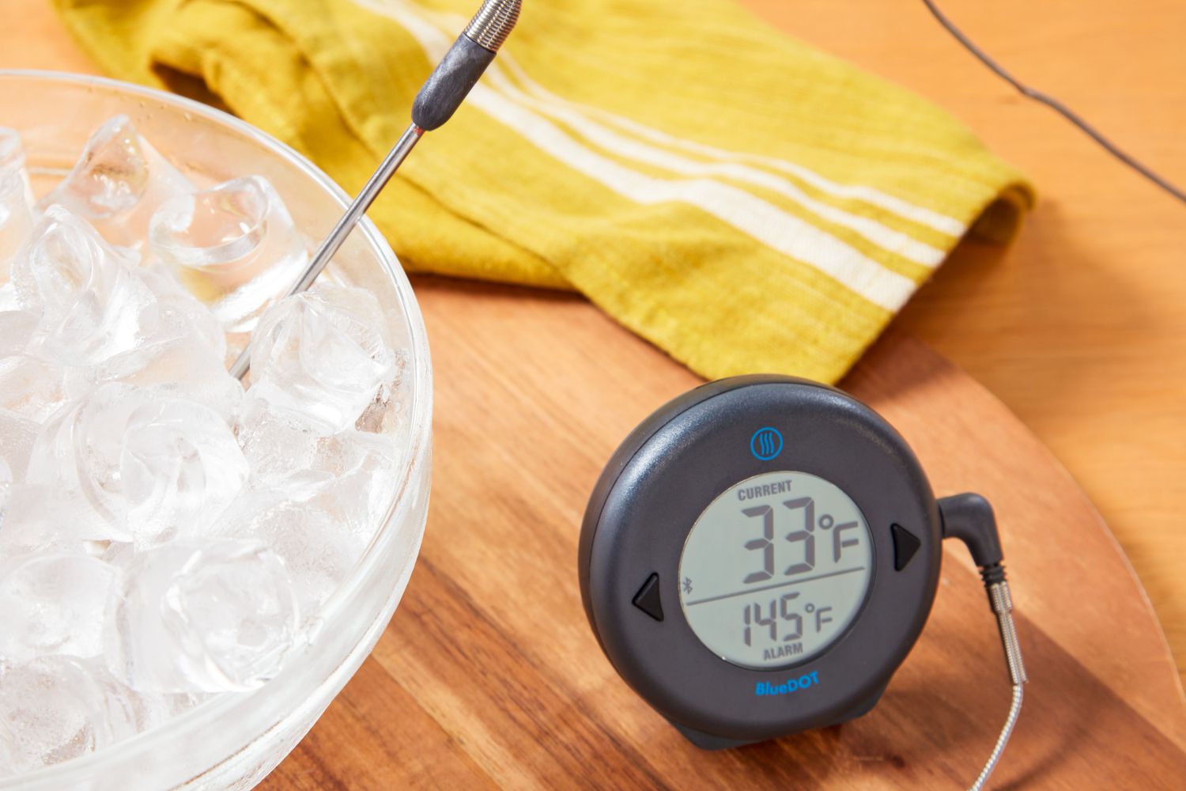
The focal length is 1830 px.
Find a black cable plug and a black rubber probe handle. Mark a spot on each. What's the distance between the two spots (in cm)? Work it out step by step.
Black cable plug: at (975, 532), depth: about 36.7 cm
Black rubber probe handle: at (450, 83), depth: about 34.3 cm
Difference in the image plane: about 13.5 cm
Depth difference = 36.7 - 34.3 = 2.4 cm
Distance = sqrt(difference in the image plane^2 + depth difference^2) = sqrt(13.5^2 + 2.4^2) = 13.7 cm
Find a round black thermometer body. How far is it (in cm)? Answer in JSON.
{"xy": [761, 558], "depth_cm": 35.1}
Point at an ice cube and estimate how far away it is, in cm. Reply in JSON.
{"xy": [142, 461], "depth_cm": 31.6}
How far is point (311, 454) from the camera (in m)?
0.34
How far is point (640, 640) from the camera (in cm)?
34.4
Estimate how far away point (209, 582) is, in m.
0.30
